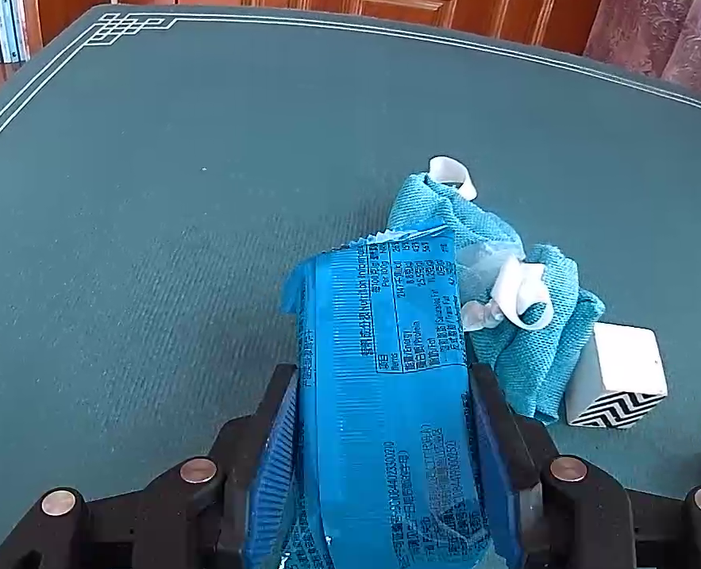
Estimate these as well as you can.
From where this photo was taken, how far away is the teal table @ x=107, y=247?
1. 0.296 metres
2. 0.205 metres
2

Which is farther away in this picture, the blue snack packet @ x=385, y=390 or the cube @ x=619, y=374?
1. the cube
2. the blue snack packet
1

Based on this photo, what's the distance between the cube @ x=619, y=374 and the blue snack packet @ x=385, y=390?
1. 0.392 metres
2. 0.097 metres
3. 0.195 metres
2

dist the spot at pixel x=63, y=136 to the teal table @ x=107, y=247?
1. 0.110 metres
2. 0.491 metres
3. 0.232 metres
1

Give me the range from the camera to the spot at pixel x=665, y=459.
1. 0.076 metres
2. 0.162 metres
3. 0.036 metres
2

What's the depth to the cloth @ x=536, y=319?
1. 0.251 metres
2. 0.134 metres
2

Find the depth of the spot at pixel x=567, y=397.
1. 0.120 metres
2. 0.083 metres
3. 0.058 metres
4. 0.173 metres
4

